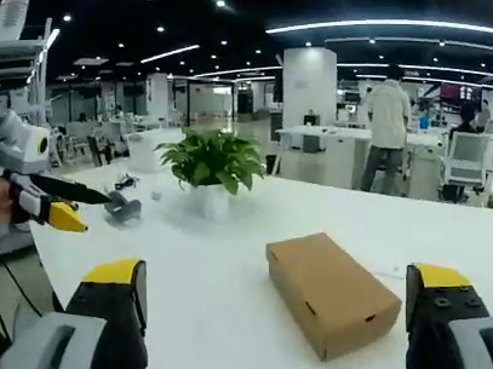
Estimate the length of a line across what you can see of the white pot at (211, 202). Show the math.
Real span ≈ 13.7 cm
Opposite edges: (191, 202), (228, 202)
Apparent span = 228 - 191 = 37 px
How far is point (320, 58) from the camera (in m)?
5.258
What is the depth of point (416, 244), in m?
0.660
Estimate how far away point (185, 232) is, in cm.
76.8
